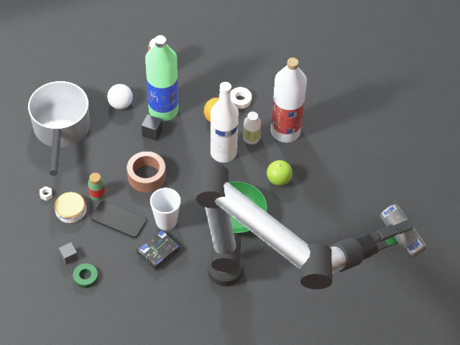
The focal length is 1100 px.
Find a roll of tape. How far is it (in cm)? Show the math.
Position in the image: (146, 161)
Edges: (146, 152), (146, 192)
Size in pixels = 192 − 152 = 40 px
Physical size ≈ 11.6 cm
Depth = focal length × physical size ÷ size in pixels = 1100 × 11.6 ÷ 40 = 319.0 cm
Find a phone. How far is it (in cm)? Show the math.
Position in the image: (118, 219)
Edges: (95, 209), (142, 229)
Size in pixels = √((142 − 95)² + (229 − 209)²) = 51 px
Physical size ≈ 14.4 cm
Depth = focal length × physical size ÷ size in pixels = 1100 × 14.4 ÷ 51 = 310.6 cm
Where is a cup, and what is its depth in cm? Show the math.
Position in the image: (165, 208)
Edges: (165, 188), (165, 230)
Size in pixels = 230 − 188 = 42 px
Physical size ≈ 11.7 cm
Depth = focal length × physical size ÷ size in pixels = 1100 × 11.7 ÷ 42 = 306.4 cm
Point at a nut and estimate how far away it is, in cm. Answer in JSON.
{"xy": [44, 190], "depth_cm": 308.3}
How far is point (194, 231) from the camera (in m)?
3.029
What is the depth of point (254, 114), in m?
3.129
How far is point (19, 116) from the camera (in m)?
3.238
